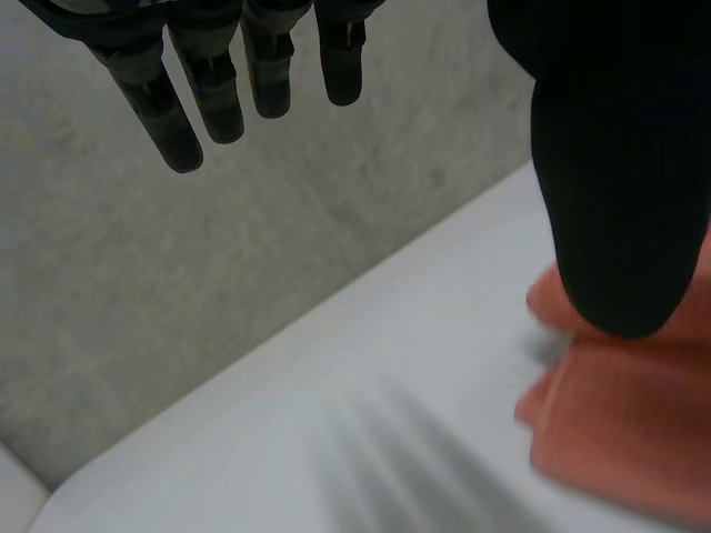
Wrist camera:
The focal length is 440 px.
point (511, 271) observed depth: 45.3 cm.
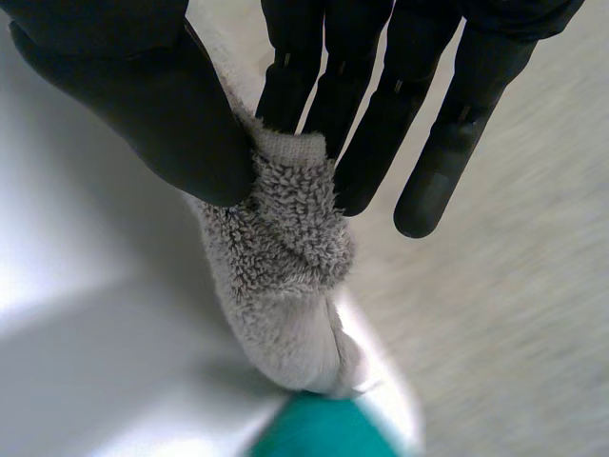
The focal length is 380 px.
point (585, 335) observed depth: 52.9 cm.
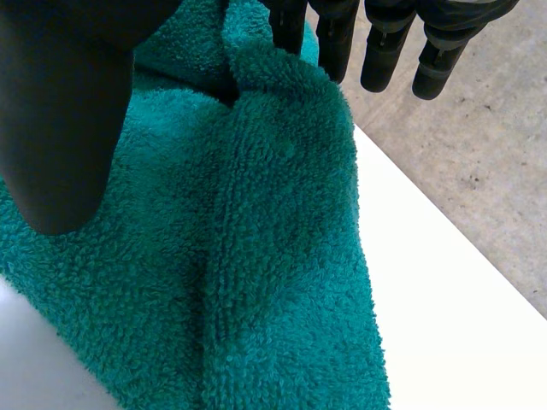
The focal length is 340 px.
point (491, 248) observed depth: 55.6 cm.
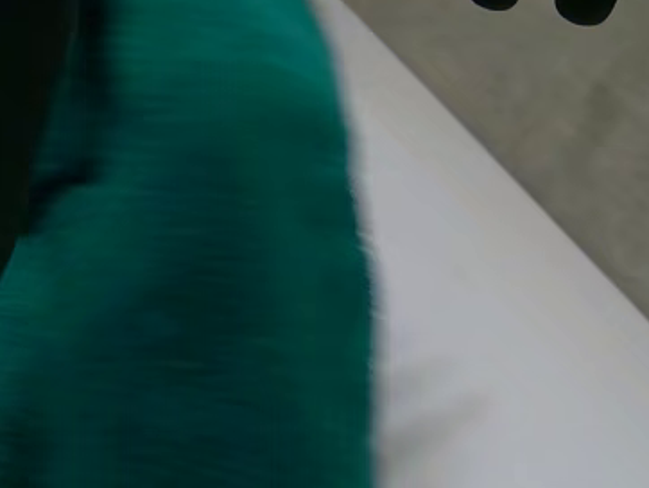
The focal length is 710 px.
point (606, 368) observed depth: 48.5 cm.
